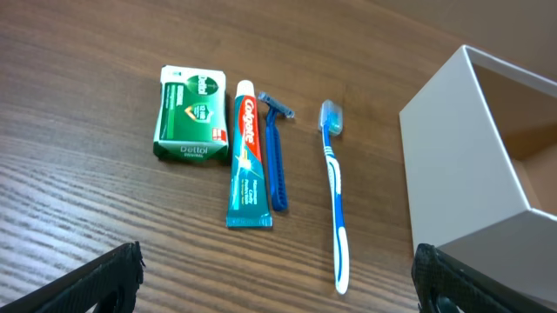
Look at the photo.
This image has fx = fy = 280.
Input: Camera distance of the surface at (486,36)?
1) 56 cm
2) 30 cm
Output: 1) 56 cm
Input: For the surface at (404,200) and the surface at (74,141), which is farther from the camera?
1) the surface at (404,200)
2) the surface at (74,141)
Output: 1) the surface at (404,200)
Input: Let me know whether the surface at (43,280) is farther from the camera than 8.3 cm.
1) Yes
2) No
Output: 1) Yes
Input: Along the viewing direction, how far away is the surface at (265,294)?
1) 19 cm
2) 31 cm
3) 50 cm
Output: 1) 19 cm
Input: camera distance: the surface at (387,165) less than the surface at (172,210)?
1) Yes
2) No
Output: 2) No
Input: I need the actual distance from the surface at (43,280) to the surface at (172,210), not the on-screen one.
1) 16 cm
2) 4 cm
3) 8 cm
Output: 3) 8 cm
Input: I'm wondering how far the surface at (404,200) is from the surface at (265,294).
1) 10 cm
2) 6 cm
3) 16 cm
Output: 3) 16 cm
